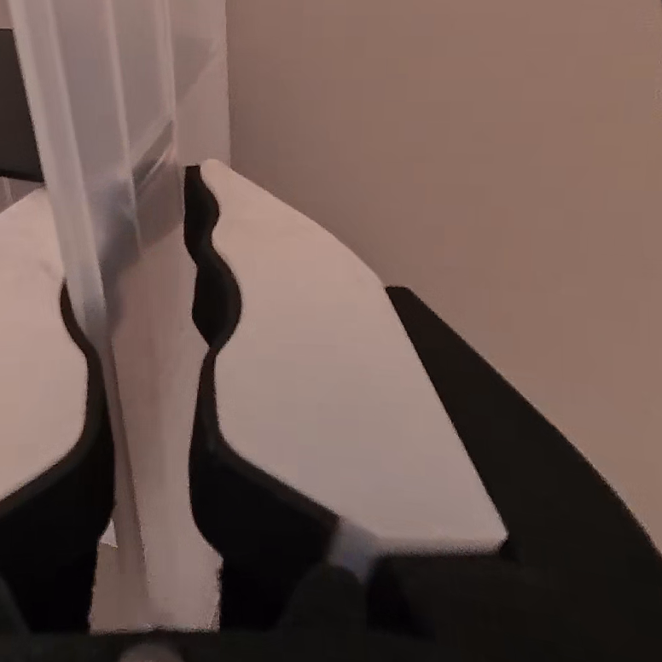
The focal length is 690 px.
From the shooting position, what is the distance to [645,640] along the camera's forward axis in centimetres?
7.0

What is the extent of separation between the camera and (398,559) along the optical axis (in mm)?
71

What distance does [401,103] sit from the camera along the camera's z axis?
0.213 metres

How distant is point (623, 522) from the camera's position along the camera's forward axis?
0.079 metres

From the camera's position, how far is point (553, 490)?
80mm

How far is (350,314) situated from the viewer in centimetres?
9.5

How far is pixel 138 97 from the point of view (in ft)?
0.339
